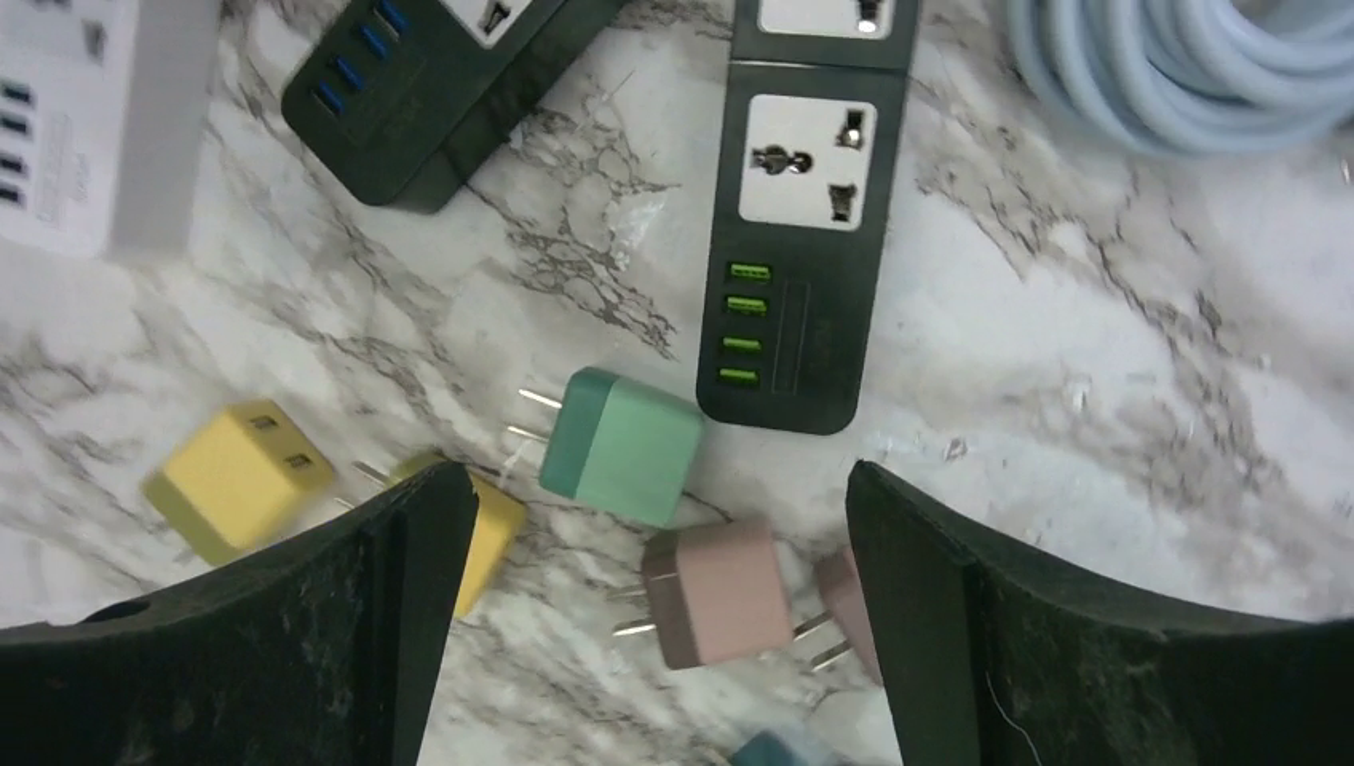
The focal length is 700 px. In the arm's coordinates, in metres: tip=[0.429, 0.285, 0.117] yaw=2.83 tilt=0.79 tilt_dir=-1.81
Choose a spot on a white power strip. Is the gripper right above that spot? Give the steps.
White power strip: pixel (106, 59)
Going straight down, the gripper lands at: (682, 427)
Error right in the picture ≈ -0.175 m
Error up in the picture ≈ 0.117 m
Picture right, in the arm's axes = (cos(yaw), sin(yaw)) = (cos(2.83), sin(2.83)) = (-0.952, 0.307)
Picture up, in the arm's axes = (-sin(yaw), cos(yaw)) = (-0.307, -0.952)
Move = error right × picture right + error up × picture up = -0.175 × (-0.952, 0.307) + 0.117 × (-0.307, -0.952) = (0.131, -0.165) m
New position = tip + move = (0.429, 0.285) + (0.131, -0.165) = (0.560, 0.120) m
Length of the move = √(0.131² + (-0.165)²) = 0.211 m
Lined up (within 0.02 m)? 0.211 ≥ 0.02, so no
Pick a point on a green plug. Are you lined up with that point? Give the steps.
Green plug: pixel (623, 446)
Going straight down, the gripper lands at: (682, 427)
Error right in the picture ≈ -0.019 m
Error up in the picture ≈ -0.005 m
Picture right, in the arm's axes = (cos(yaw), sin(yaw)) = (cos(2.83), sin(2.83)) = (-0.952, 0.307)
Picture up, in the arm's axes = (-sin(yaw), cos(yaw)) = (-0.307, -0.952)
Move = error right × picture right + error up × picture up = -0.019 × (-0.952, 0.307) + (-0.005) × (-0.307, -0.952) = (0.020, -0.001) m
New position = tip + move = (0.429, 0.285) + (0.020, -0.001) = (0.449, 0.284) m
Length of the move = √(0.020² + (-0.001)²) = 0.02002 m
Lined up (within 0.02 m)? 0.02002 ≥ 0.02, so no
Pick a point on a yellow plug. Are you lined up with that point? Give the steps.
Yellow plug: pixel (241, 477)
Going straight down, the gripper lands at: (682, 427)
Error right in the picture ≈ -0.149 m
Error up in the picture ≈ -0.017 m
Picture right, in the arm's axes = (cos(yaw), sin(yaw)) = (cos(2.83), sin(2.83)) = (-0.952, 0.307)
Picture up, in the arm's axes = (-sin(yaw), cos(yaw)) = (-0.307, -0.952)
Move = error right × picture right + error up × picture up = -0.149 × (-0.952, 0.307) + (-0.017) × (-0.307, -0.952) = (0.147, -0.030) m
New position = tip + move = (0.429, 0.285) + (0.147, -0.030) = (0.576, 0.255) m
Length of the move = √(0.147² + (-0.030)²) = 0.150 m
Lined up (within 0.02 m)? 0.150 ≥ 0.02, so no
